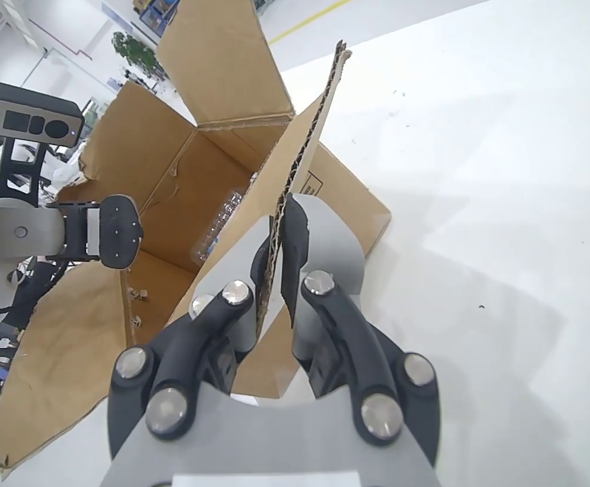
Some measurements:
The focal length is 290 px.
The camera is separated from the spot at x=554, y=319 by 19.4 centimeters.
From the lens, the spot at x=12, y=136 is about 20.3 centimeters away.
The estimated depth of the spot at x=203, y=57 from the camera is 27.3 centimeters.
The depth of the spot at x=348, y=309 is 7.7 centimeters.
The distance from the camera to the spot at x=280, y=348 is 27.6 centimeters.
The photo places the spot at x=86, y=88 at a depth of 577.2 centimeters.
